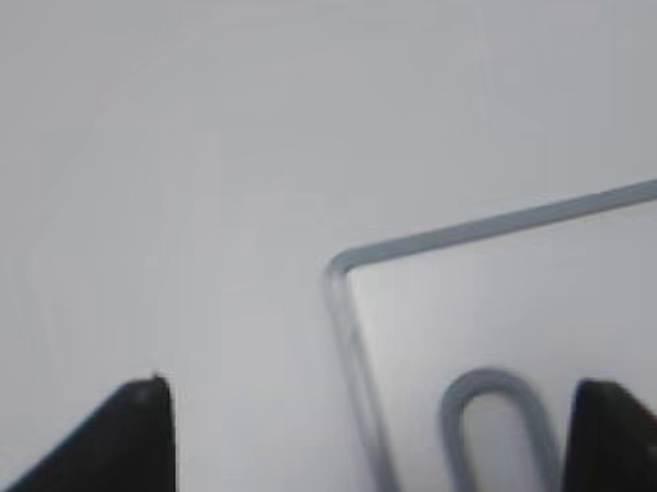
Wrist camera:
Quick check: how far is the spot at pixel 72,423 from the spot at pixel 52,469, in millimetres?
Approximately 295 millimetres.
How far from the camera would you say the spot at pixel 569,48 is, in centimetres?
Maybe 38.6 centimetres.
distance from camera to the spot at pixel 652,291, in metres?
The camera is 0.361 metres from the spot at pixel 652,291.
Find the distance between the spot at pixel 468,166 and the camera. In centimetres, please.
Looks like 38.1 centimetres.
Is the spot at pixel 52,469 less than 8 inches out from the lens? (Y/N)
Y.
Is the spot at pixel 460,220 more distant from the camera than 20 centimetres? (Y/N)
Y.
